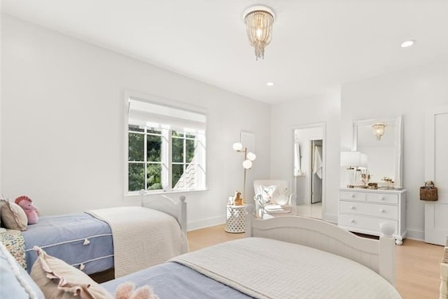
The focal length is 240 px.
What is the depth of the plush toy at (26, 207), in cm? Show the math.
Opposite edges: (20, 196), (37, 223)
True size ≈ 28.3 cm
Size in the image = √((37 - 20)² + (223 - 196)²) = 32 px
Distance = focal length · true size / size in the image = 240 · 28.3 / 32 = 212.2 cm
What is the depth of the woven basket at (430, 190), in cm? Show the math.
Opposite edges: (428, 181), (428, 201)
True size ≈ 29.2 cm
Size in the image = 201 - 181 = 20 px
Distance = focal length · true size / size in the image = 240 · 29.2 / 20 = 350.4 cm
